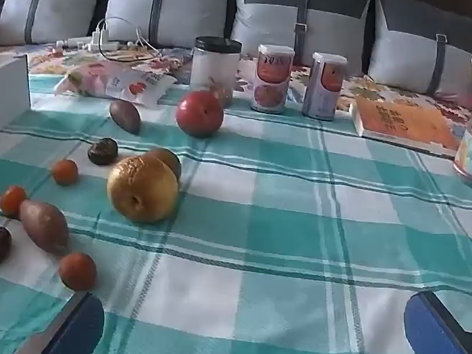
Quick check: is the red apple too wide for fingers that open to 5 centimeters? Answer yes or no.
yes

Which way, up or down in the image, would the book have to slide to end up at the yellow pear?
down

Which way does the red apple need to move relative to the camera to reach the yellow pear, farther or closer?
closer

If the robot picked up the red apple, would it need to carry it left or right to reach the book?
right

